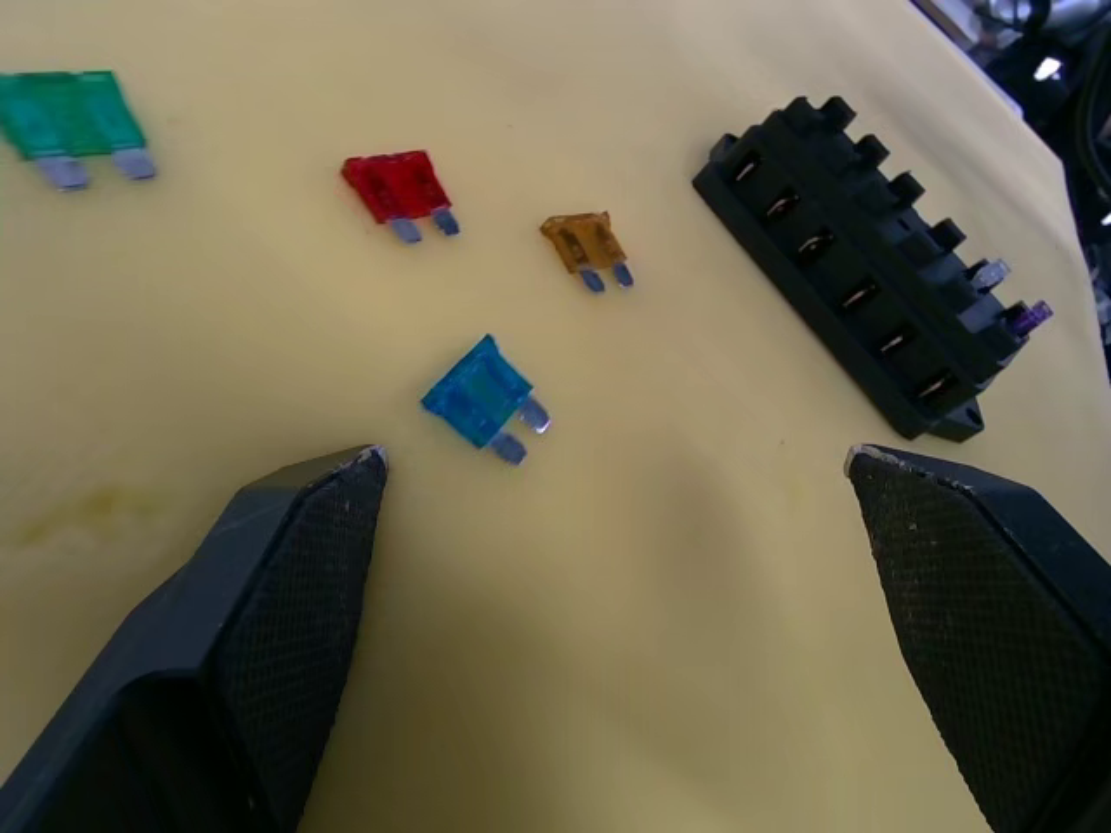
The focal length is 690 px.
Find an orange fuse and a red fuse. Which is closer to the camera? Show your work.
Orange fuse: at (580, 242), depth ≈ 15.3 cm
Red fuse: at (394, 183), depth ≈ 12.9 cm
Compare the depths: 12.9 < 15.3
Closer: red fuse
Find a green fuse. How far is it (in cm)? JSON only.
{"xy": [65, 115], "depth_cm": 10.3}
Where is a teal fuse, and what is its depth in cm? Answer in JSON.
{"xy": [478, 391], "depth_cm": 11.5}
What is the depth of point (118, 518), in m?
0.082
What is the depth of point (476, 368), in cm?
11.7
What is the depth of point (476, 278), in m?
0.132
